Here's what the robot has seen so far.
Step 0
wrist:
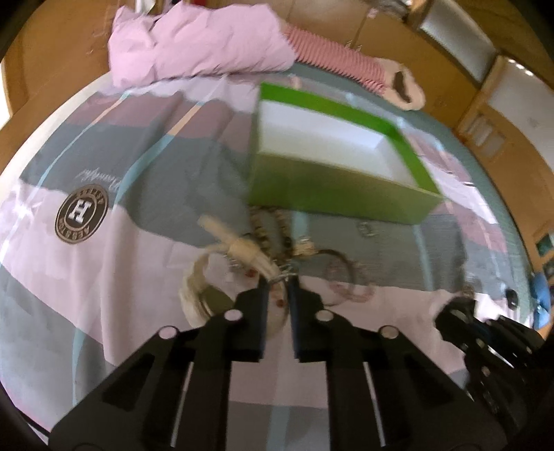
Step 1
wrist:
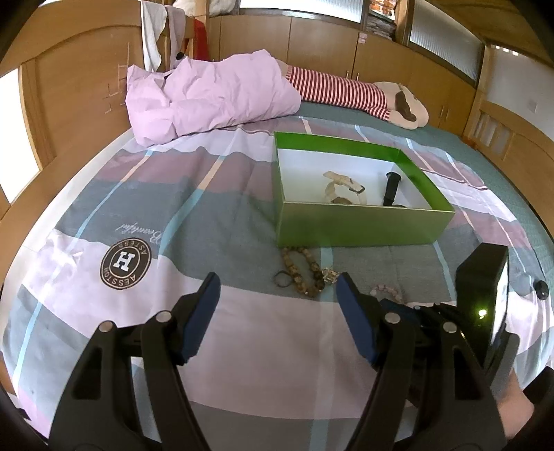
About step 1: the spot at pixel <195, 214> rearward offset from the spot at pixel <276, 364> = 12.8cm
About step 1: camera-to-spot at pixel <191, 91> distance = 48.1cm
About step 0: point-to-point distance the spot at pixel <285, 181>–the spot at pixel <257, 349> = 16.3cm
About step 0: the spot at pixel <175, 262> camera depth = 17.5cm
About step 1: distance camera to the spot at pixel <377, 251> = 27.3cm
